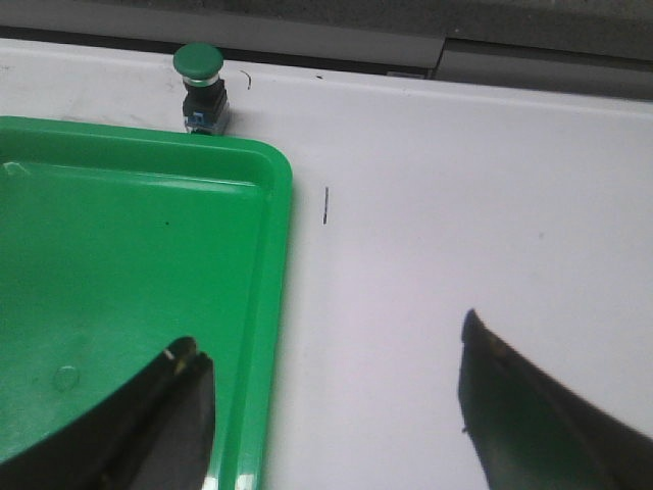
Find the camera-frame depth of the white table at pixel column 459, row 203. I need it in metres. 0.431 m.
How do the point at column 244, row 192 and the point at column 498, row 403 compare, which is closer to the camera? The point at column 498, row 403.
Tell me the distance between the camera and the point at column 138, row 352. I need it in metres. 0.335 m.
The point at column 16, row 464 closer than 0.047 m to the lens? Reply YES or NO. NO.
